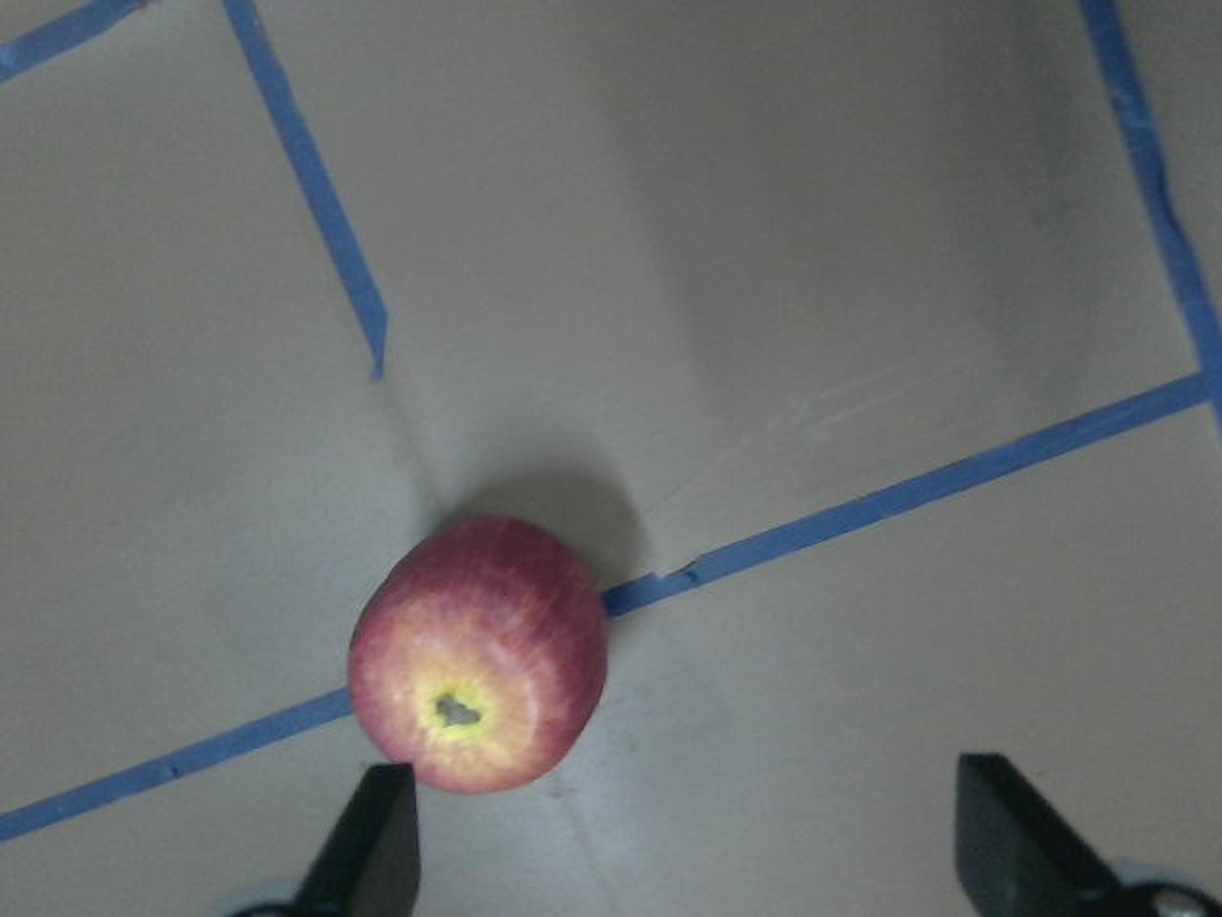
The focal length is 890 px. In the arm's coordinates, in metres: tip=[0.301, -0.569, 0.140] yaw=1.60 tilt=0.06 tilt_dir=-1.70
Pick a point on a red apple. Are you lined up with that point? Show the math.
Red apple: at (478, 654)
Where the gripper would land: (676, 588)
Offset right in the image ≈ -0.053 m
Offset up in the image ≈ -0.001 m
Image right, in the arm's axes = (cos(yaw), sin(yaw)) = (cos(1.60), sin(1.60)) = (-0.029, 1.000)
Image up, in the arm's axes = (-sin(yaw), cos(yaw)) = (-1.000, -0.029)
Move = offset right × image right + offset up × image up = -0.053 × (-0.029, 1.000) + (-0.001) × (-1.000, -0.029) = (0.003, -0.053) m
Goal = tip + move = (0.301, -0.569) + (0.003, -0.053) = (0.304, -0.622) m
Distance to move = √(0.003² + (-0.053)²) = 0.053 m
Lined up (within 0.02 m)? 0.053 ≥ 0.02, so no
